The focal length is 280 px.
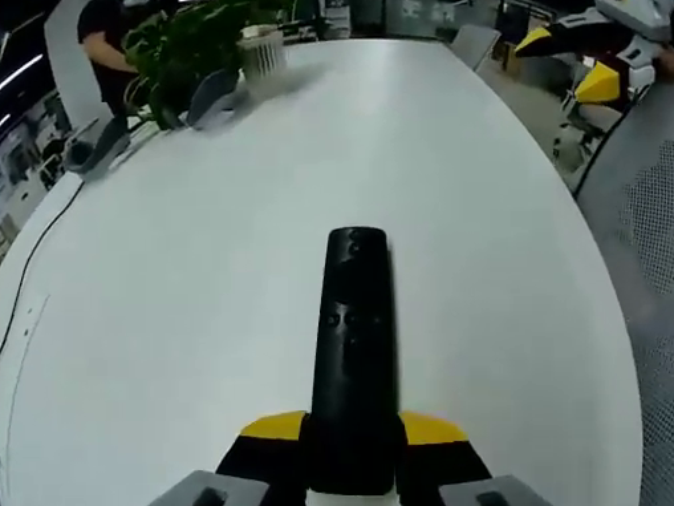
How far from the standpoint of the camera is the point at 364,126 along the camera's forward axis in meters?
0.313

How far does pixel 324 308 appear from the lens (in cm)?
13.4

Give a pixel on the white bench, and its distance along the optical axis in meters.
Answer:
(182,278), 0.188 meters

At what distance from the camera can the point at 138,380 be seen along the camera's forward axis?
13.7 cm

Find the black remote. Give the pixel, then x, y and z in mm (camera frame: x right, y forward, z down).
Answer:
(352,344), at (6, 118, 40)

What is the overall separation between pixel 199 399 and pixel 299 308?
81 millimetres

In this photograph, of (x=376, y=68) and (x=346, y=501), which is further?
(x=376, y=68)

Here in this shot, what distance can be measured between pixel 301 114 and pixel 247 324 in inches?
12.18

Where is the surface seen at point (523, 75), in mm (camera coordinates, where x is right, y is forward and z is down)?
(3050, 3271, -3123)

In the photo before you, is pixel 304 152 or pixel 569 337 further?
pixel 304 152

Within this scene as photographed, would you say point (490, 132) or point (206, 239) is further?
point (490, 132)

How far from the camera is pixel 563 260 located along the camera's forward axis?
0.163 meters

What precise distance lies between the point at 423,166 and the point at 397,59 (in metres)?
0.592

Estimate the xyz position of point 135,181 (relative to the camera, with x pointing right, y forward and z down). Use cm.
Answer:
(-28.7, 31.6, -10.7)

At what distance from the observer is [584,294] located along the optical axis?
0.142 m

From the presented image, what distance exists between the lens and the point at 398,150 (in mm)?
269

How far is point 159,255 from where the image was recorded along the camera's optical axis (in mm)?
208

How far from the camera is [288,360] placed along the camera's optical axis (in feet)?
0.466

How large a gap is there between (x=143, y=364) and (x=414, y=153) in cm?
29.4
